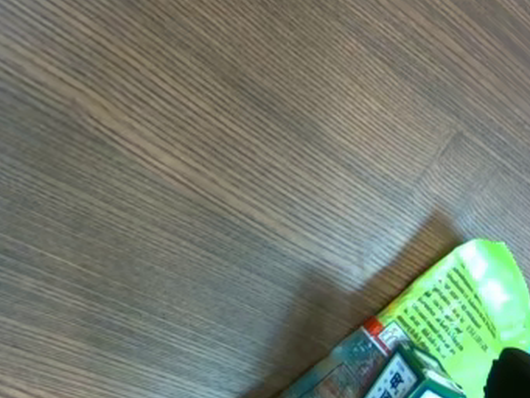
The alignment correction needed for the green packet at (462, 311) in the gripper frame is 4.7 in to the right and 4.0 in down.
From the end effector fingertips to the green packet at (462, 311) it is 8.4 in.
